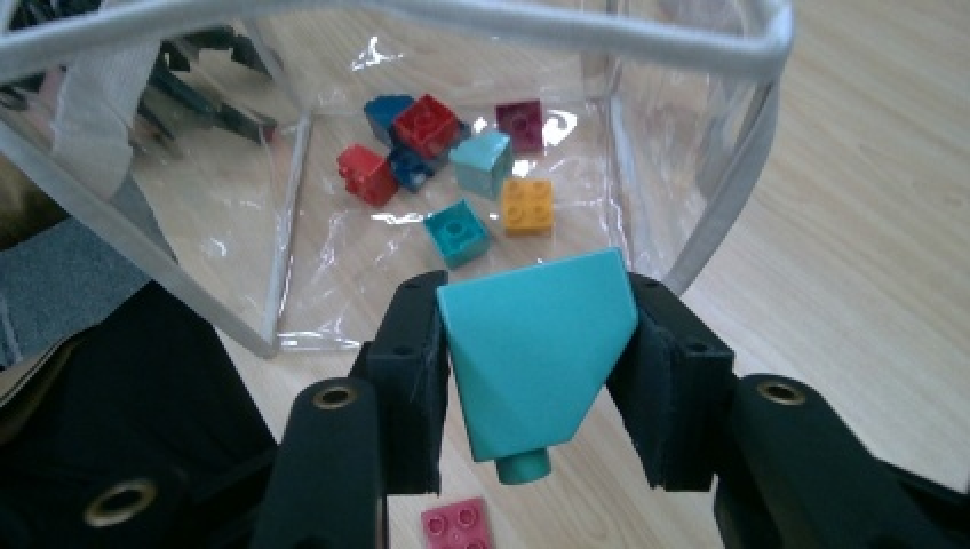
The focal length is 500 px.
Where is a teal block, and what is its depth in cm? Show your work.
Position in the image: (541, 321)
Endpoints: (529, 269), (567, 439)
Size in pixels = sqrt((567 - 529)**2 + (439 - 269)**2) = 174 px
Actual size ~ 2.9 cm
Distance from the camera = focal length * actual size / size in pixels = 500 * 2.9 / 174 = 8.3 cm
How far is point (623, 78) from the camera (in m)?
0.380
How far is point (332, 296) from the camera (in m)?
0.326
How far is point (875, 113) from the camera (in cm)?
34.4
